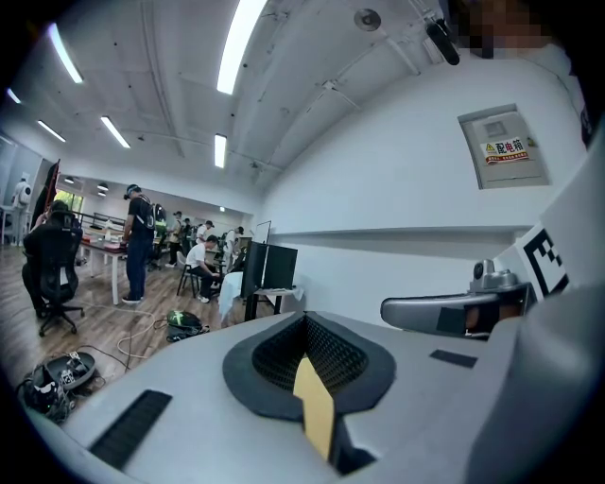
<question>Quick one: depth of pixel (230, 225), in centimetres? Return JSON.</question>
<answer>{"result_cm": 459}</answer>
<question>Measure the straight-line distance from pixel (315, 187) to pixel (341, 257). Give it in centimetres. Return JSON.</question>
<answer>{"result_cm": 103}</answer>
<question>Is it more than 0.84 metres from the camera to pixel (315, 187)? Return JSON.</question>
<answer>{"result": true}</answer>
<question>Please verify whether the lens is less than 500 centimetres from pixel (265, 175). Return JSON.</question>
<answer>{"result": true}</answer>
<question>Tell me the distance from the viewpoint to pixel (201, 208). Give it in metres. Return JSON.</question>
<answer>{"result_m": 4.06}</answer>
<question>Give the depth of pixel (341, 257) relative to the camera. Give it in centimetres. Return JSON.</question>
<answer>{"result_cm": 142}</answer>
